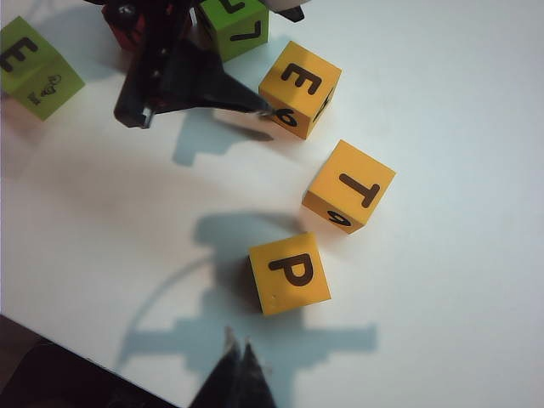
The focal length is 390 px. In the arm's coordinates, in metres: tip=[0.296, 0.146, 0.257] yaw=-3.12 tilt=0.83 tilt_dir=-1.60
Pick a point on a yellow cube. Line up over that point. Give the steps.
Yellow cube: pixel (286, 265)
Where the gripper would land: (254, 323)
Offset right in the picture ≈ 0.023 m
Offset up in the picture ≈ 0.042 m
Picture right, in the arm's axes = (cos(yaw), sin(yaw)) = (cos(-3.12), sin(-3.12)) = (-1.000, -0.022)
Picture up, in the arm's axes = (-sin(yaw), cos(yaw)) = (0.022, -1.000)
Move = offset right · picture right + offset up · picture up = 0.023 · (-1.000, -0.022) + 0.042 · (0.022, -1.000) = (-0.022, -0.043) m
Goal = tip + move = (0.296, 0.146) + (-0.022, -0.043) = (0.274, 0.103) m
Length of the move = √((-0.022)² + (-0.043)²) = 0.048 m
Lined up before moving (within 0.02 m)? 0.048 ≥ 0.02, so no
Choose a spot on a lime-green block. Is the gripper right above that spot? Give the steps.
Lime-green block: pixel (53, 84)
Where the gripper would land: (254, 323)
Offset right in the picture ≈ -0.174 m
Offset up in the picture ≈ 0.191 m
Picture right, in the arm's axes = (cos(yaw), sin(yaw)) = (cos(-3.12), sin(-3.12)) = (-1.000, -0.022)
Picture up, in the arm's axes = (-sin(yaw), cos(yaw)) = (0.022, -1.000)
Move = offset right · picture right + offset up · picture up = -0.174 · (-1.000, -0.022) + 0.191 · (0.022, -1.000) = (0.178, -0.187) m
Goal = tip + move = (0.296, 0.146) + (0.178, -0.187) = (0.474, -0.041) m
Length of the move = √(0.178² + (-0.187)²) = 0.258 m
Lined up (within 0.02 m)? 0.258 ≥ 0.02, so no
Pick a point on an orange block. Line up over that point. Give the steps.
Orange block: pixel (344, 195)
Where the gripper would land: (254, 323)
Offset right in the picture ≈ 0.067 m
Offset up in the picture ≈ 0.097 m
Picture right, in the arm's axes = (cos(yaw), sin(yaw)) = (cos(-3.12), sin(-3.12)) = (-1.000, -0.022)
Picture up, in the arm's axes = (-sin(yaw), cos(yaw)) = (0.022, -1.000)
Move = offset right · picture right + offset up · picture up = 0.067 · (-1.000, -0.022) + 0.097 · (0.022, -1.000) = (-0.065, -0.098) m
Goal = tip + move = (0.296, 0.146) + (-0.065, -0.098) = (0.231, 0.048) m
Length of the move = √((-0.065)² + (-0.098)²) = 0.118 m
Lined up before moving (within 0.02 m)? 0.118 ≥ 0.02, so no
